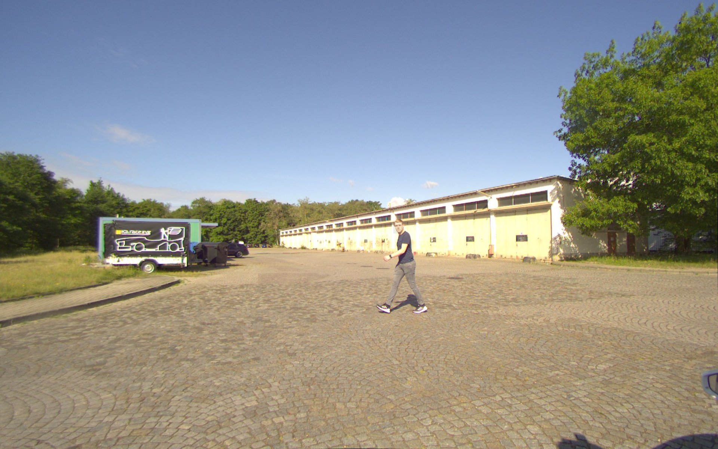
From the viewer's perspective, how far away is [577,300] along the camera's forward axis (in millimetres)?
8856

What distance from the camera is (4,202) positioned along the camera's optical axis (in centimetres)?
3767

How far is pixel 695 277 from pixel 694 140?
6.64m

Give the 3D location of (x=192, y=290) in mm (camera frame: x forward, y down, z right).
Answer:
(11090, 1835, -5113)

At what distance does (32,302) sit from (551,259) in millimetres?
24916

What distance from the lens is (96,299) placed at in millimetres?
9439

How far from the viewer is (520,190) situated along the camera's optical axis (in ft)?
91.8

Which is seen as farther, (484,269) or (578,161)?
(578,161)

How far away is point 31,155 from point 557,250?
64.3 meters

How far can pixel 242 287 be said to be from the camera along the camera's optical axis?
11689 millimetres

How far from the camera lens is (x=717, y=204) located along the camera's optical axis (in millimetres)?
17369

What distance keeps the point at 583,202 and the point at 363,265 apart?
1323 cm

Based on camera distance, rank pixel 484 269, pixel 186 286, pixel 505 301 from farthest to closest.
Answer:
pixel 484 269 > pixel 186 286 > pixel 505 301

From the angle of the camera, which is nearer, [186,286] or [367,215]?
[186,286]

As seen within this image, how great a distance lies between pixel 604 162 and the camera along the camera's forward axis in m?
20.4

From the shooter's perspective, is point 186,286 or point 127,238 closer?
point 186,286

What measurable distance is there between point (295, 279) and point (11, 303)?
7920mm

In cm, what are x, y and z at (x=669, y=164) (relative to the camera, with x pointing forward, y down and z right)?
(1763, -288, 1476)

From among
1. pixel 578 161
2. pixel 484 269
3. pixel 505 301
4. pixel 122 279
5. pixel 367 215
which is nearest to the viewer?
pixel 505 301

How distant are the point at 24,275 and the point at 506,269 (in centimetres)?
1887

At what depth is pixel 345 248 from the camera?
2244 inches

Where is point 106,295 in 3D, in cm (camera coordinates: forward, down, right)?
(997, 176, -691)

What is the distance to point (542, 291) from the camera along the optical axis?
33.7 ft
